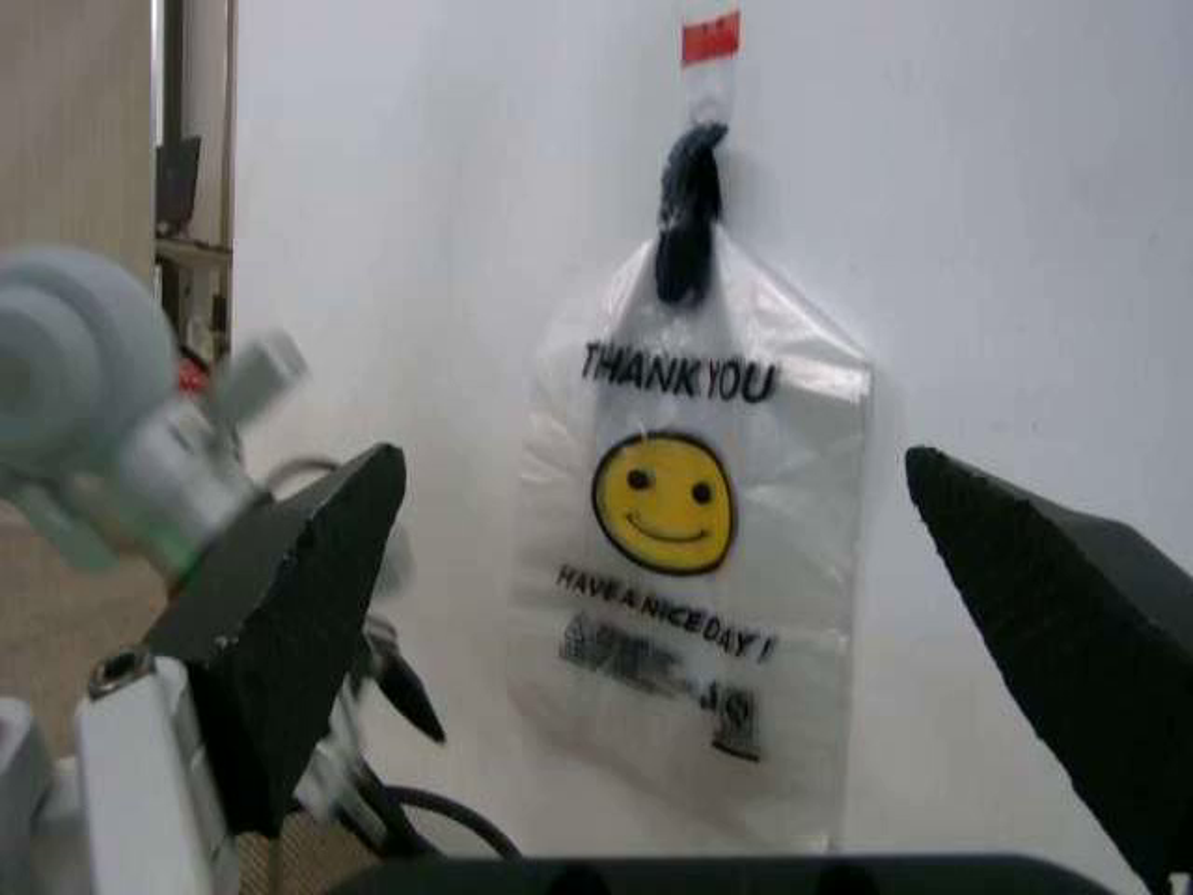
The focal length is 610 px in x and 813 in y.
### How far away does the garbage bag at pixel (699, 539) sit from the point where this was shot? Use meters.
0.481

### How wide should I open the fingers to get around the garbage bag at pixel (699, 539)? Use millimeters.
295

